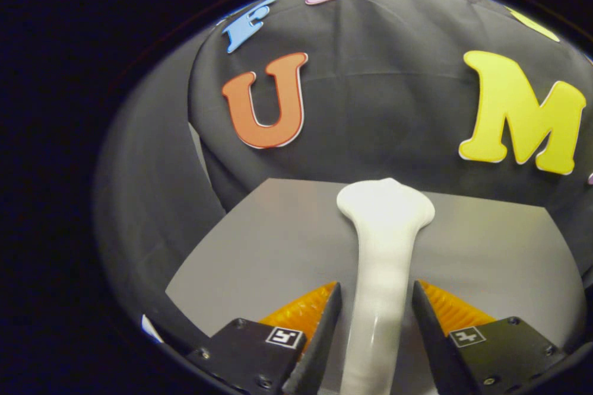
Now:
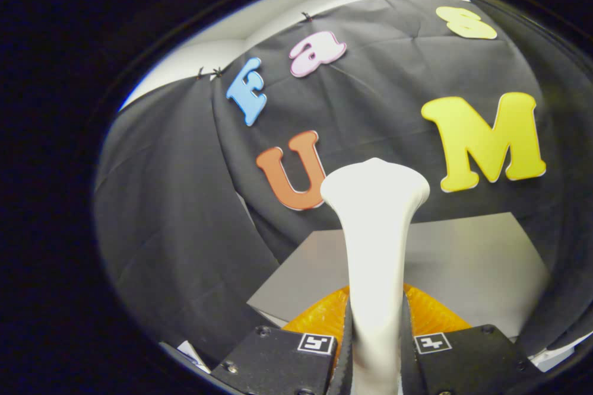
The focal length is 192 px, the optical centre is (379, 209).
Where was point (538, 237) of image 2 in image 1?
hidden
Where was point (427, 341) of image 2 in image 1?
on the gripper
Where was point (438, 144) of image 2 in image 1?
[472, 98]
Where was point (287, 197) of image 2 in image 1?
[247, 132]
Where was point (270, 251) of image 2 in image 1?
[217, 199]
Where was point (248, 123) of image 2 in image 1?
[229, 50]
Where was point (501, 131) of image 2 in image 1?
[548, 112]
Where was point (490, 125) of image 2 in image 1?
[539, 101]
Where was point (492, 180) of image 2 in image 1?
[520, 161]
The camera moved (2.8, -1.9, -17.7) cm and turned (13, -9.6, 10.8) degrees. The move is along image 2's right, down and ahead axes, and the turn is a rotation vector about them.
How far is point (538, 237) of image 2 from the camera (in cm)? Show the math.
In image 1: hidden, so can't triangulate
Depth ≈ 55.4 cm
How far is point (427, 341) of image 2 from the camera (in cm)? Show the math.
In image 1: it moves with the camera, so can't triangulate
Depth ≈ 6.3 cm
